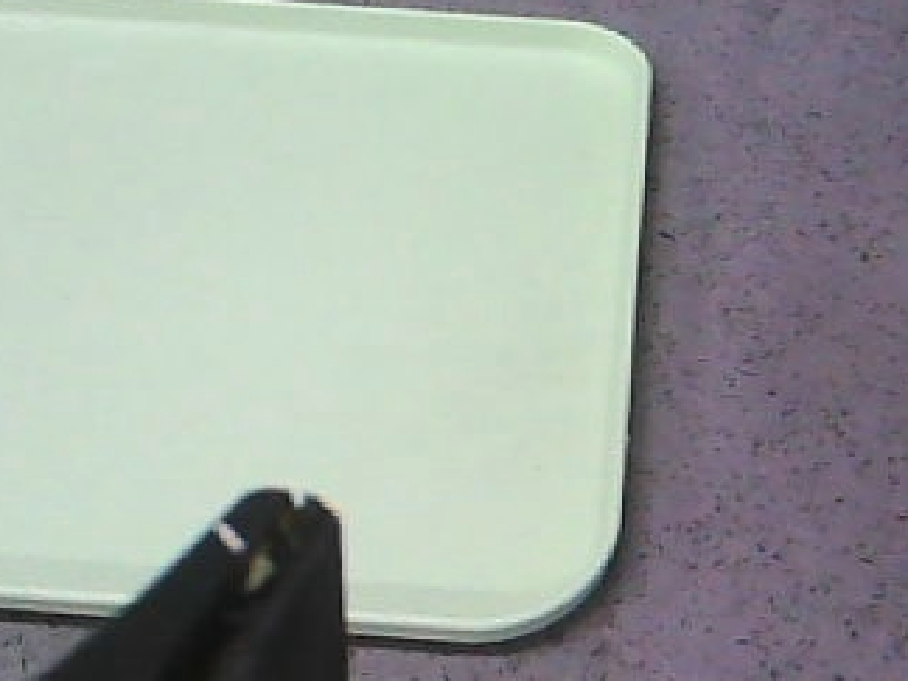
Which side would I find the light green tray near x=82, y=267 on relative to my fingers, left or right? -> Left.
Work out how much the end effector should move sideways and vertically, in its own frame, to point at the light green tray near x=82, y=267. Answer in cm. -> 16 centimetres to the left / 10 centimetres down.
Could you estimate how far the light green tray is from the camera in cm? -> 42 centimetres.
